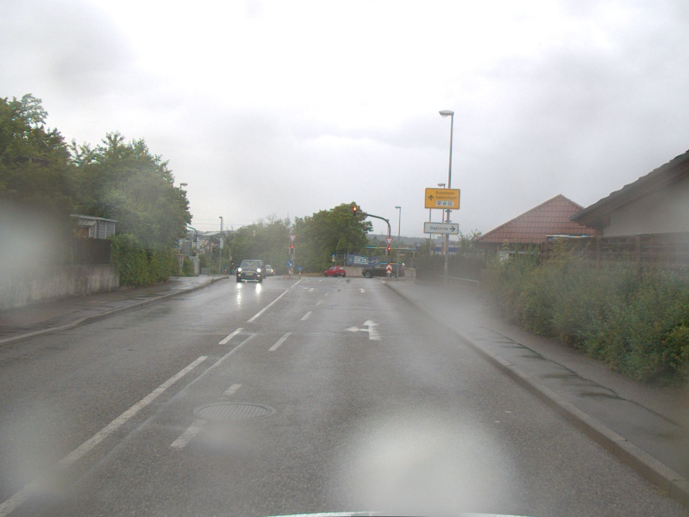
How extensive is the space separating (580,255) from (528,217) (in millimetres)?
25395

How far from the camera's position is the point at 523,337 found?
12.6 metres

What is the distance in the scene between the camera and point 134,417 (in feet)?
21.8

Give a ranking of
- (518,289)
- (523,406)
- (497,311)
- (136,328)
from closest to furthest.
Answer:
(523,406)
(136,328)
(518,289)
(497,311)

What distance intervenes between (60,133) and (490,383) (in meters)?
57.4

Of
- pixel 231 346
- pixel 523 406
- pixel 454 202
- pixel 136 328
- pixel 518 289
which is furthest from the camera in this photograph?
pixel 454 202

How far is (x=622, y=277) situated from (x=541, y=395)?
4.14 metres

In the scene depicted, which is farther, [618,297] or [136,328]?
[136,328]

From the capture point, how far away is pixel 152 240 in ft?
101

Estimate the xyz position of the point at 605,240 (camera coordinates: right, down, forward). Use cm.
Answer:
(516, -34, 1356)

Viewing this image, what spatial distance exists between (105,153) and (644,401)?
47385 millimetres

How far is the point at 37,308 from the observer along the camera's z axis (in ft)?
56.4

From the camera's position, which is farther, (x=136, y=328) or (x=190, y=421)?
(x=136, y=328)

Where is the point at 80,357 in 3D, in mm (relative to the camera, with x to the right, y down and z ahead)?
(-3828, 1373, 10259)

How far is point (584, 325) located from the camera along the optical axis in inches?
448

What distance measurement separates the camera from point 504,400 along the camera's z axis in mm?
7495

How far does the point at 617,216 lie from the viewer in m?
15.5

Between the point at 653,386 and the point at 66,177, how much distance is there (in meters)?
40.8

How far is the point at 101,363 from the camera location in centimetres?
981

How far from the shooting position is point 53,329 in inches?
556

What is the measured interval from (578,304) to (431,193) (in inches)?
809

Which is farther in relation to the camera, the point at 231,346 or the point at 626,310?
the point at 231,346

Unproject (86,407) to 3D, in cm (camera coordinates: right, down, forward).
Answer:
(-255, 140, 699)
